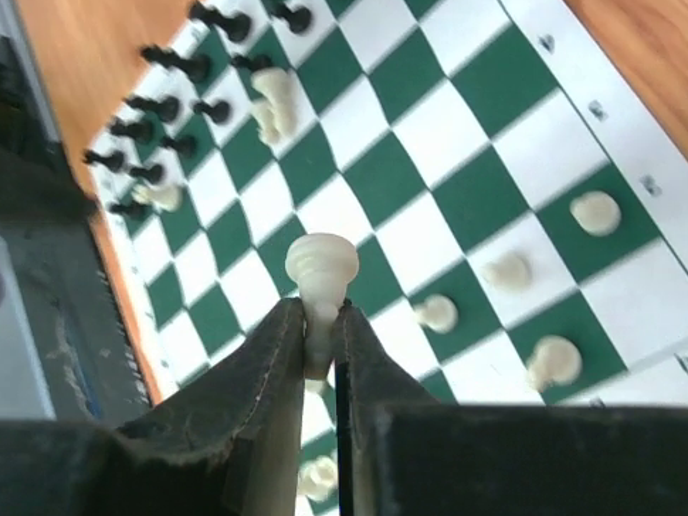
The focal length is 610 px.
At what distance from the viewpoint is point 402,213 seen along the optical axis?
298mm

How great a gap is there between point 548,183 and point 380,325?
4.19 inches

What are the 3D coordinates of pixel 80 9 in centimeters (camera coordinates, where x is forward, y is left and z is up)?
(49.4, 21.7, 20.5)

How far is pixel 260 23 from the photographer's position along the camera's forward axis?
0.36 meters

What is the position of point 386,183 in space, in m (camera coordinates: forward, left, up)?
(0.304, -0.021, 0.037)

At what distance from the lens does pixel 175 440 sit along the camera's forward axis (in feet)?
0.23

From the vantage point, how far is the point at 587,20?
0.807ft

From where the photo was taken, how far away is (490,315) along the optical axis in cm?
27.0

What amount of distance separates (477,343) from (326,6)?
0.649ft

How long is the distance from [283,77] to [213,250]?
116mm

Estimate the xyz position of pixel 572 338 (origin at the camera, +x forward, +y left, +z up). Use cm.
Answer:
(24.8, -9.3, -3.2)

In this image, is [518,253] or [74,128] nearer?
[518,253]

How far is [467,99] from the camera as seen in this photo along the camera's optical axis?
0.28 metres

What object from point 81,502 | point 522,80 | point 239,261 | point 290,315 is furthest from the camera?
point 239,261

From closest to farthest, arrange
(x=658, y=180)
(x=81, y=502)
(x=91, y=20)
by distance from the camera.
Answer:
(x=81, y=502) → (x=658, y=180) → (x=91, y=20)

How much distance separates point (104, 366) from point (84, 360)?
27mm

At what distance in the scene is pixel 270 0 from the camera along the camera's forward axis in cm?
35.6

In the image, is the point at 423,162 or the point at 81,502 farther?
the point at 423,162

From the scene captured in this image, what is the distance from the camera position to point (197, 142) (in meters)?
0.39

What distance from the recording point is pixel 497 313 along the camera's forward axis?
26.8 cm

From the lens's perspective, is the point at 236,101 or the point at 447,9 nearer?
the point at 447,9

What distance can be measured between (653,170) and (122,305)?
14.14 inches

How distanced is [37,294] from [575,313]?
44.9cm
